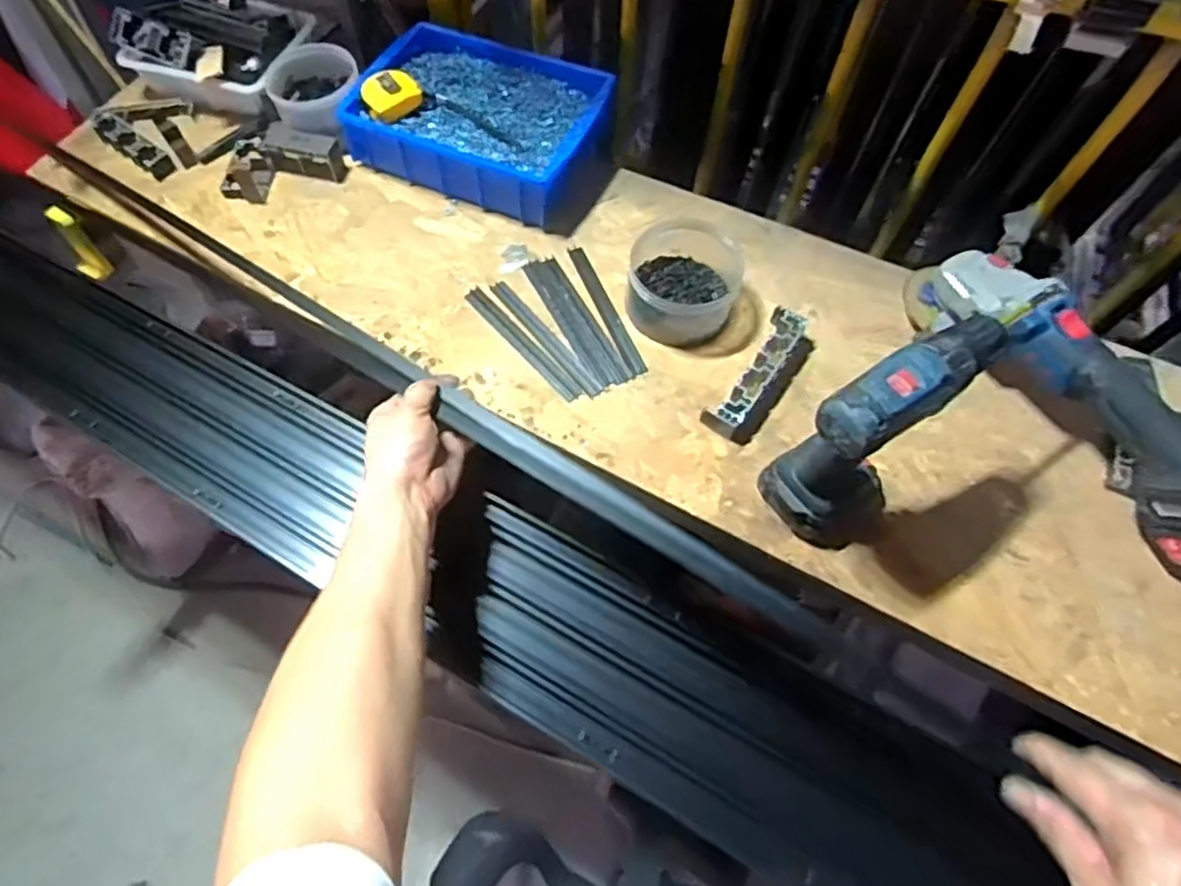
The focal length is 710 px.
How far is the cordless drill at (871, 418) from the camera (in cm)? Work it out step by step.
Edges: (985, 316), (796, 535)
Actual size: about 23.4 cm
Size in the image = sqrt((985 - 796)^2 + (535 - 316)^2) = 289 px
Depth = focal length * actual size / size in the image = 710 * 23.4 / 289 = 57.5 cm
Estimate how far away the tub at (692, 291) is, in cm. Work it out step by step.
Edges: (684, 219), (685, 349)
Actual size: about 14.0 cm
Size in the image = sqrt((685 - 684)^2 + (349 - 219)^2) = 130 px
Depth = focal length * actual size / size in the image = 710 * 14.0 / 130 = 76.5 cm
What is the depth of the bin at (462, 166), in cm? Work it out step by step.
Edges: (346, 97), (612, 170)
Actual size: about 35.0 cm
Size in the image = sqrt((612 - 346)^2 + (170 - 97)^2) = 276 px
Depth = focal length * actual size / size in the image = 710 * 35.0 / 276 = 90.0 cm
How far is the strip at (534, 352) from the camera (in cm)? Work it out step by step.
Edges: (470, 290), (579, 398)
Actual size: about 16.8 cm
Size in the image = sqrt((579 - 470)^2 + (398 - 290)^2) = 153 px
Depth = focal length * actual size / size in the image = 710 * 16.8 / 153 = 78.0 cm
